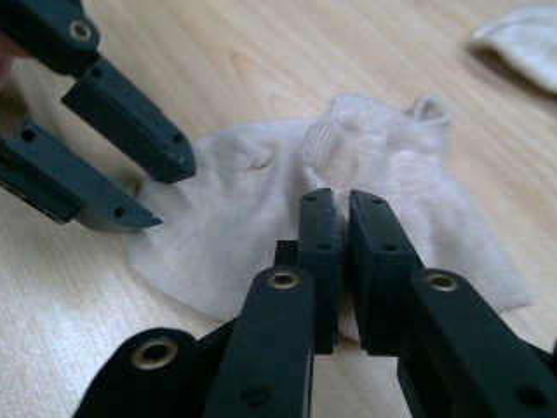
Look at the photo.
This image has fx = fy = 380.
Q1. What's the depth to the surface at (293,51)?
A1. 17.5 cm

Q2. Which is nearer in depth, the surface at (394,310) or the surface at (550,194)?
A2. The surface at (394,310)

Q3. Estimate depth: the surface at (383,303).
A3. 7.1 cm

